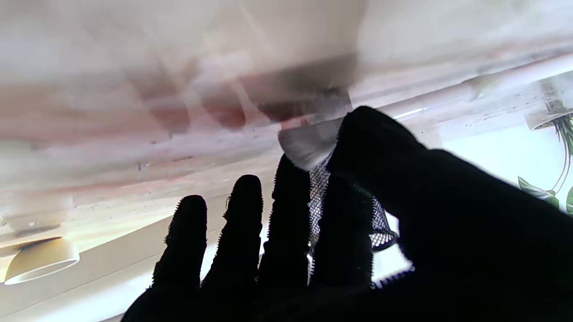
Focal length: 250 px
**Question:** Quick one: depth of the surface at (57, 256) in cm?
**Answer:** 46.2 cm

**Question:** Of the surface at (80, 264) and the surface at (480, 161), which sits deeper in the scene?
**Answer:** the surface at (480, 161)

**Question:** Give the depth of the surface at (53, 300) relative to the camera. (in cm)
**Answer:** 44.2 cm

**Question:** How far back from the lens is the surface at (116, 294) in cm?
**Answer:** 45.4 cm

**Question:** Need to know the nearer one: the surface at (57, 308) or the surface at (14, 108).
**Answer:** the surface at (14, 108)

**Question:** Quick check: how far is the surface at (14, 108) from the surface at (480, 161) in cm?
**Answer:** 83.0 cm

